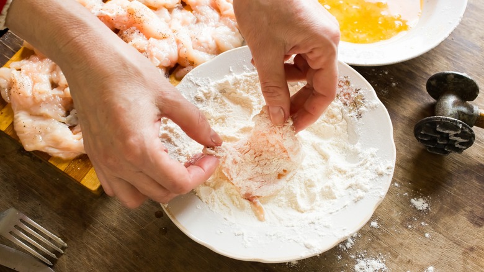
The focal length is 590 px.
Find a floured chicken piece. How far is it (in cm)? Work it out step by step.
Position in the image: (260, 160)
Edge pixels: (239, 191), (289, 119)
Size in pixels = sqrt((289 - 239)**2 + (191 - 119)**2) = 88 px
Physical size ~ 8.4 cm
Distance = focal length * physical size / size in pixels = 590 * 8.4 / 88 = 56.3 cm
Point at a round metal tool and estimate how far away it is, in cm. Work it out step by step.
Position in the image: (443, 135)
Edge pixels: (413, 130), (474, 139)
Size in pixels = sqrt((474 - 413)**2 + (139 - 130)**2) = 62 px
Physical size ~ 6.4 cm
Distance = focal length * physical size / size in pixels = 590 * 6.4 / 62 = 60.9 cm
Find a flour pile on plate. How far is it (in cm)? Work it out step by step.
Position in the image: (316, 169)
Edge pixels: (162, 126), (383, 185)
Size in pixels = sqrt((383 - 162)**2 + (185 - 126)**2) = 229 px
Physical size ~ 22.6 cm
Distance = focal length * physical size / size in pixels = 590 * 22.6 / 229 = 58.2 cm
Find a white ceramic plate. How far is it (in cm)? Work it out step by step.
Position in the image: (271, 236)
Edge pixels: (193, 238), (390, 123)
Size in pixels = sqrt((390 - 193)**2 + (238 - 123)**2) = 228 px
Physical size ~ 21.1 cm
Distance = focal length * physical size / size in pixels = 590 * 21.1 / 228 = 54.6 cm
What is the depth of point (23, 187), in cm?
62.1
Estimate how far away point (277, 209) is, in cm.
56.2
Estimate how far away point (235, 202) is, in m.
0.560
